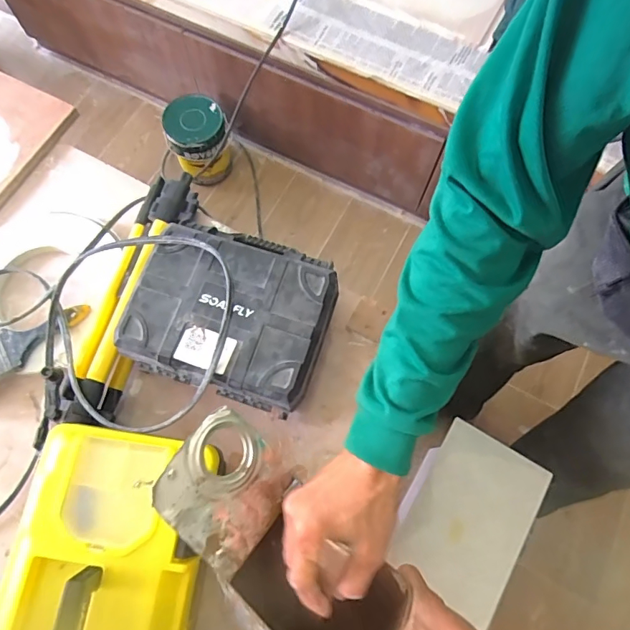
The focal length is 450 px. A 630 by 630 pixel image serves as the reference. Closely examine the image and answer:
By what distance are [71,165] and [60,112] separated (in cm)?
12.2

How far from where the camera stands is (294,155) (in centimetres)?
146.0

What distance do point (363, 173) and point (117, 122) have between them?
0.901m

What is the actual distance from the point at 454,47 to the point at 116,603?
1179 millimetres

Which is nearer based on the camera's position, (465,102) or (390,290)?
(465,102)

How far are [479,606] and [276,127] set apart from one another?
1.264m

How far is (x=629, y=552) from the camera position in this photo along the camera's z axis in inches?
45.63

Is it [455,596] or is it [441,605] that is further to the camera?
[455,596]

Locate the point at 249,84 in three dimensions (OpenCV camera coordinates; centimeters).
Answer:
(-16.6, -57.7, 113.2)

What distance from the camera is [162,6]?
3.602 ft

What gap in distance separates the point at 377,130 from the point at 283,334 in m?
0.669

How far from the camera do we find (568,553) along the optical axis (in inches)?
46.22

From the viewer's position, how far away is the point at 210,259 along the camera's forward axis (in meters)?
0.617

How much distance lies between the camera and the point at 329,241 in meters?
1.323

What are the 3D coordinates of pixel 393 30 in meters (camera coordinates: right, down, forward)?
(0.178, -0.649, 1.043)

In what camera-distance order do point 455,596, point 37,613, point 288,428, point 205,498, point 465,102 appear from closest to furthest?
1. point 465,102
2. point 205,498
3. point 37,613
4. point 288,428
5. point 455,596

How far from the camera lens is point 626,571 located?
3.758 ft

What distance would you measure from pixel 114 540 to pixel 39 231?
1.786ft

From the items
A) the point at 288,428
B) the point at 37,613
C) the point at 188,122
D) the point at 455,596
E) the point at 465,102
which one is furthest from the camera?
the point at 188,122

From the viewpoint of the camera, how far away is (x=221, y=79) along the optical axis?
118.1 cm

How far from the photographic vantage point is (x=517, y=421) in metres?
1.157

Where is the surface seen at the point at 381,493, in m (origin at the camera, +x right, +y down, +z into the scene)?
(0.050, 0.134, 0.343)
